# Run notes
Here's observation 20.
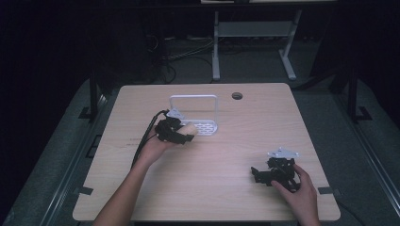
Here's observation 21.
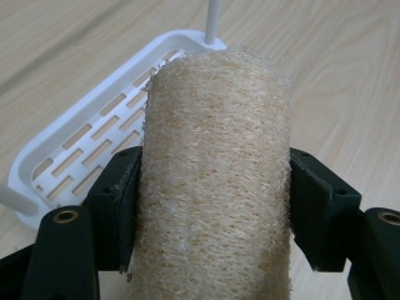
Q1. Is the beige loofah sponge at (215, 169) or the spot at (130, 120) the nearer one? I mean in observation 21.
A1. The beige loofah sponge at (215, 169).

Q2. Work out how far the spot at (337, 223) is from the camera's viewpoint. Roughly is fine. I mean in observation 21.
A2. 3 in.

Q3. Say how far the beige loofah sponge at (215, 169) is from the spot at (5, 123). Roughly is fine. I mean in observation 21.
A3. 7 in.

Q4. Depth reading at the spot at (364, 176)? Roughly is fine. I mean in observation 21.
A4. 7 in.

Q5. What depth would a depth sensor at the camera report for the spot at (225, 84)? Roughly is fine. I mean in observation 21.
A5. 3 in.

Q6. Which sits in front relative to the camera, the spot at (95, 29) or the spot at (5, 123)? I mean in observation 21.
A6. The spot at (5, 123).

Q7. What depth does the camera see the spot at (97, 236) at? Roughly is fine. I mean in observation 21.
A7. 3 in.

